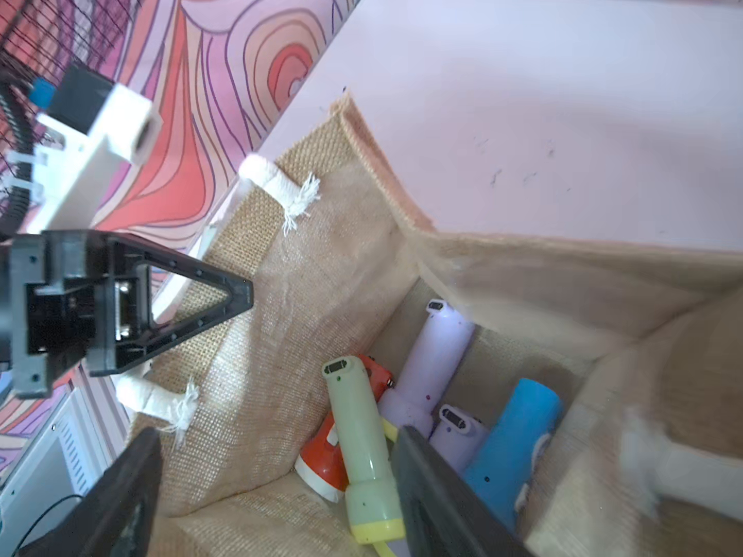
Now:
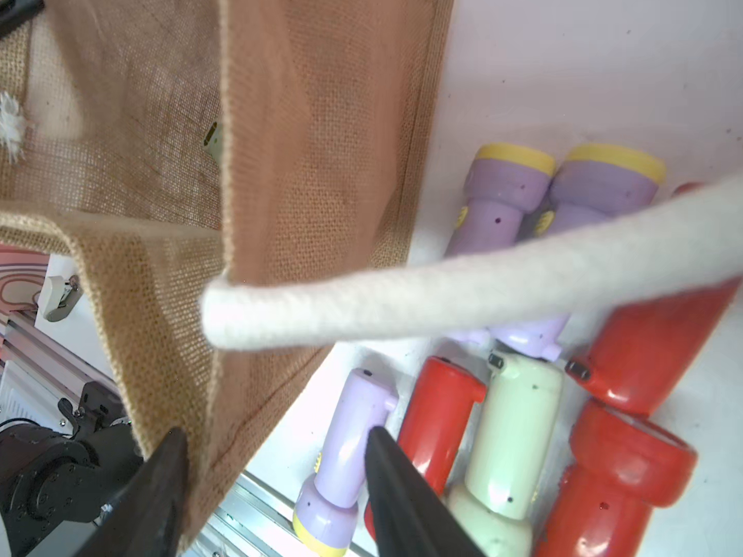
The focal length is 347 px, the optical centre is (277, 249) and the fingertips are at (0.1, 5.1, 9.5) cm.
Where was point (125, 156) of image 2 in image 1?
[260, 415]
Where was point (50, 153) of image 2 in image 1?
[204, 430]
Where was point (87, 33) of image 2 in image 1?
[274, 307]
